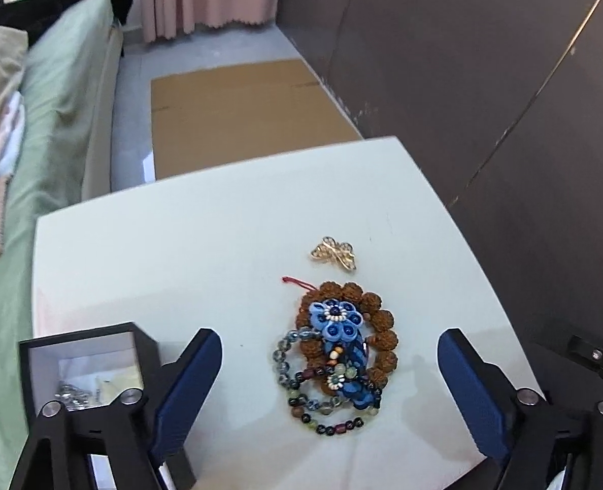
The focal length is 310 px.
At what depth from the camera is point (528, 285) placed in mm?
554

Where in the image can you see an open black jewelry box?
(82,366)

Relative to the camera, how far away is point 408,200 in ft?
1.050

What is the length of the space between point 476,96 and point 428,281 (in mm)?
527

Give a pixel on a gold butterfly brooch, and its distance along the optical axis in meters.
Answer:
(334, 253), 0.275 meters

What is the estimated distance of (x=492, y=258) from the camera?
0.641 metres

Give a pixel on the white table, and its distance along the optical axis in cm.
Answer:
[224,249], 26.8 cm

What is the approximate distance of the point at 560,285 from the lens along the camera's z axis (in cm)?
46.9

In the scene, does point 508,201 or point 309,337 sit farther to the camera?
point 508,201

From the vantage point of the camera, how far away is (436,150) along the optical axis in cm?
72.5

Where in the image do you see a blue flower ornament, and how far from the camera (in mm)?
[336, 318], 213 mm

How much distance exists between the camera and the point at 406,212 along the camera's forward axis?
12.28 inches

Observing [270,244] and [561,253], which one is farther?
[561,253]

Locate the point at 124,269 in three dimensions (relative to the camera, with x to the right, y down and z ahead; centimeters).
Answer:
(-15.7, 2.1, 24.4)

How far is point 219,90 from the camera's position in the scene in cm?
106.5

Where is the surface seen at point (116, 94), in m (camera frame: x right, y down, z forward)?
(-0.767, -0.608, 1.007)

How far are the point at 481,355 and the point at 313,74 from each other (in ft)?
4.180

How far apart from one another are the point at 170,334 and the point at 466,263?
11.22 inches

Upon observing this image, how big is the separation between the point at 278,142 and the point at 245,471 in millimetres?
913

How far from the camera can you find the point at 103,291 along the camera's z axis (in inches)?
9.10

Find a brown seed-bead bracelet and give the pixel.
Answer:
[379, 330]

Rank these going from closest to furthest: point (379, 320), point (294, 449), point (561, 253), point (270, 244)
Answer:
point (294, 449)
point (379, 320)
point (270, 244)
point (561, 253)
